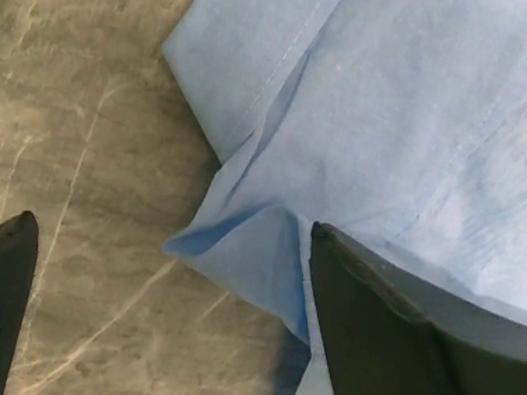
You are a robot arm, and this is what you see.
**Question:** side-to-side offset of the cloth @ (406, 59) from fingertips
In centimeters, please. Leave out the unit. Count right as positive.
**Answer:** 9

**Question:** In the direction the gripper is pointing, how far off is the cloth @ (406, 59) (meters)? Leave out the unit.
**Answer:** 0.09

